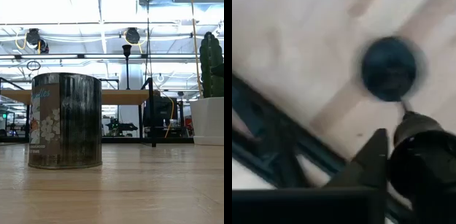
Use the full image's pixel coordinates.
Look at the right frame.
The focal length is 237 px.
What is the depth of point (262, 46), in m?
0.25
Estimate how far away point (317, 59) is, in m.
0.25
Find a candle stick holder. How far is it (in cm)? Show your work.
Location: (389, 71)
Edges: (389, 36), (389, 101)
Size in pixels = 101 - 36 = 65 px
Physical size ≈ 6.8 cm
Depth = focal length * physical size / size in pixels = 237 * 6.8 / 65 = 24.8 cm
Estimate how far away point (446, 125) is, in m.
0.28
